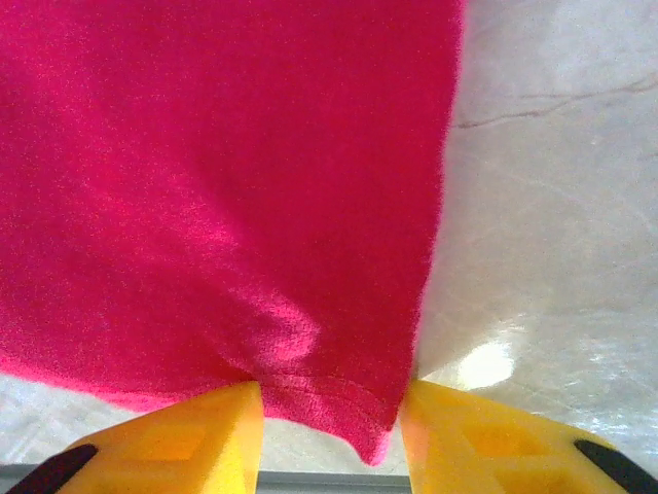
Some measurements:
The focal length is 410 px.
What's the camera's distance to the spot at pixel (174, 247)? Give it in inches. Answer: 3.0 in
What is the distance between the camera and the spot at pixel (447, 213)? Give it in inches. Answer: 2.5 in
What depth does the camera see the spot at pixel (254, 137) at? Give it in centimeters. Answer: 6.2 cm
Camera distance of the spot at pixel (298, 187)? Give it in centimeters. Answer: 6.5 cm
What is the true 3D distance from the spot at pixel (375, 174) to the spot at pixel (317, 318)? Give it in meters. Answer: 0.032 m
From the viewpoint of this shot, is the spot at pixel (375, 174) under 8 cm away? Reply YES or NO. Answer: YES
